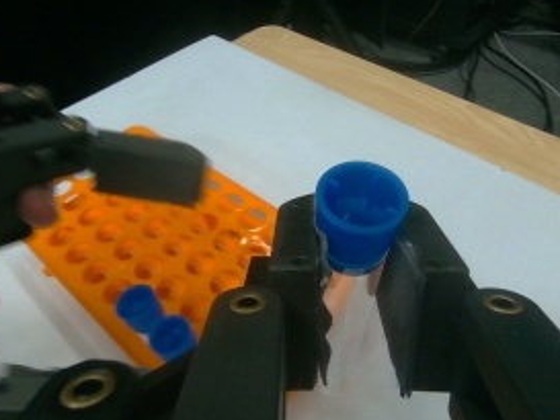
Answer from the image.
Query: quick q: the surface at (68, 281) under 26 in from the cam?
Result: yep
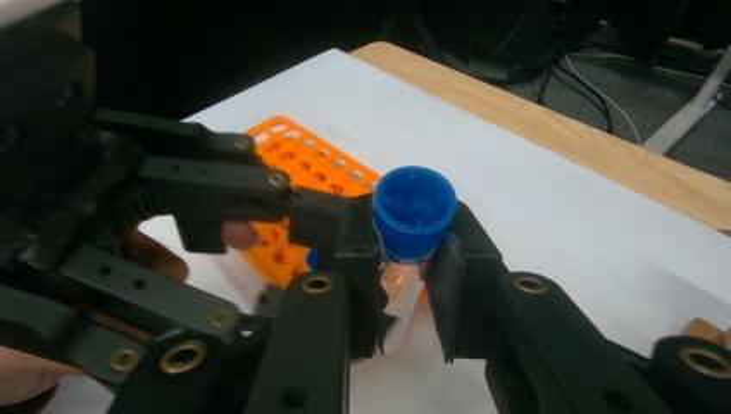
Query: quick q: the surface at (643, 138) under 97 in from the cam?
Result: yep
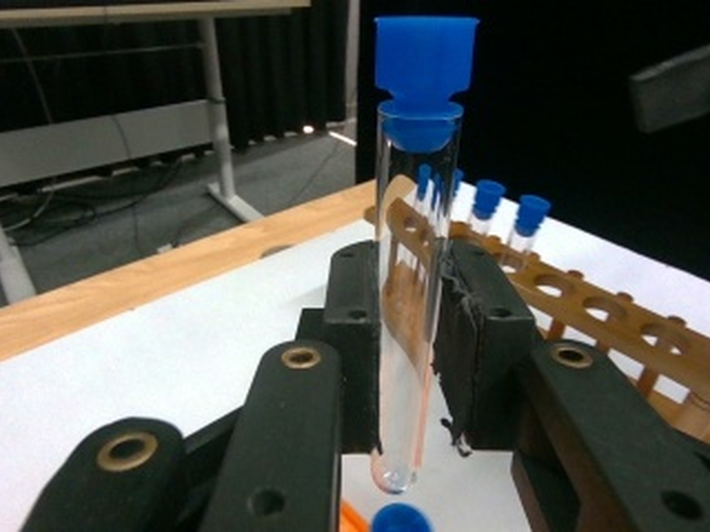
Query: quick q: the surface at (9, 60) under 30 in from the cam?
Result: nope
